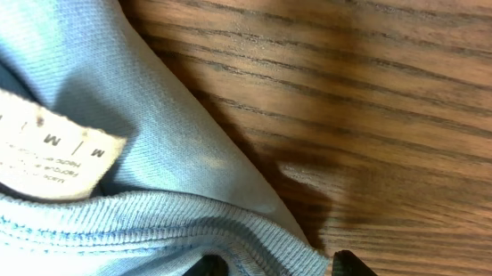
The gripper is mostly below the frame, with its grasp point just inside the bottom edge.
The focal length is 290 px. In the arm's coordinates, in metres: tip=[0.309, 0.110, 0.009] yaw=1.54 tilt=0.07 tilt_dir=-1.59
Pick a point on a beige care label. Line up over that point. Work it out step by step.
Beige care label: at (56, 155)
Spot straight below the gripper: (280, 250)
Error right in the picture ≈ -0.065 m
Error up in the picture ≈ 0.037 m
Picture right, in the arm's axes = (cos(yaw), sin(yaw)) = (cos(1.54), sin(1.54)) = (0.031, 1.000)
Picture up, in the arm's axes = (-sin(yaw), cos(yaw)) = (-1.000, 0.031)
Move = error right × picture right + error up × picture up = -0.065 × (0.031, 1.000) + 0.037 × (-1.000, 0.031) = (-0.039, -0.064) m
Goal = tip + move = (0.309, 0.110) + (-0.039, -0.064) = (0.270, 0.046) m
Length of the move = √((-0.039)² + (-0.064)²) = 0.075 m
Lined up before the move (within 0.02 m)? 0.075 ≥ 0.02, so no
